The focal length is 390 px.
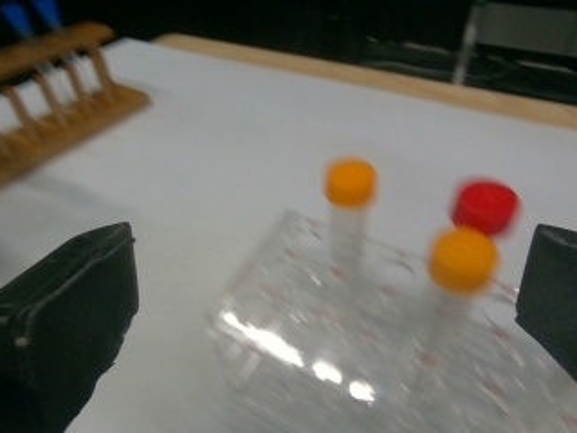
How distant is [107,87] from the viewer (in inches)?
16.96

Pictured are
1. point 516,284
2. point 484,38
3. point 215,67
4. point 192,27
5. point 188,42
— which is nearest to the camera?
point 516,284

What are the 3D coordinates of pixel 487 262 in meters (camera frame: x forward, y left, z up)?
(0.120, -0.061, -0.014)

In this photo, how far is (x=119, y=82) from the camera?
51.6cm

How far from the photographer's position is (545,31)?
144.0cm

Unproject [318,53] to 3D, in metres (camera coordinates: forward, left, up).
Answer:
(1.633, -0.124, 0.682)

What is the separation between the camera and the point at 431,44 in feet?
6.868

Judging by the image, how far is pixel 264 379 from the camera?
8.07 inches

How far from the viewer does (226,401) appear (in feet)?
0.692

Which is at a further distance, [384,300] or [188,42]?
[188,42]

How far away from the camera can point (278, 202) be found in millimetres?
329

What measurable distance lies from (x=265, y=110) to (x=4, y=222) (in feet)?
0.898

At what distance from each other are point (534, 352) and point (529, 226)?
179 mm

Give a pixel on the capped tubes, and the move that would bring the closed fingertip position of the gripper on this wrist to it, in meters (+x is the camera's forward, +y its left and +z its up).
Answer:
(350, 211), offset (0.046, -0.017, 0.008)

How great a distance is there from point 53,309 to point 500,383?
150 millimetres

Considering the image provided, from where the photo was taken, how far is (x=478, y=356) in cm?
15.1

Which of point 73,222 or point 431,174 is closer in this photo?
point 73,222

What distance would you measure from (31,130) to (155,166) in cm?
12.4
